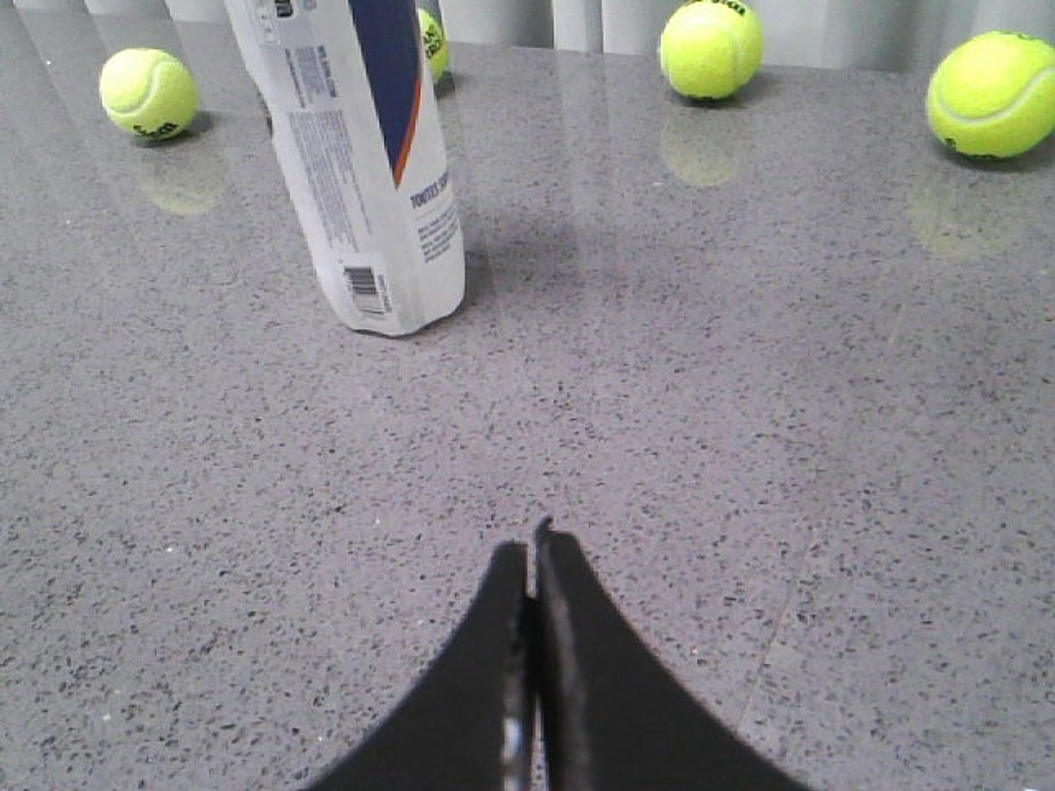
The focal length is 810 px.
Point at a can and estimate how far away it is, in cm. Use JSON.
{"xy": [360, 165], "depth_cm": 33.6}
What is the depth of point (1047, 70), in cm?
42.2
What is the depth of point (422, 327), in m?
0.41
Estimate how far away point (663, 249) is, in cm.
43.1
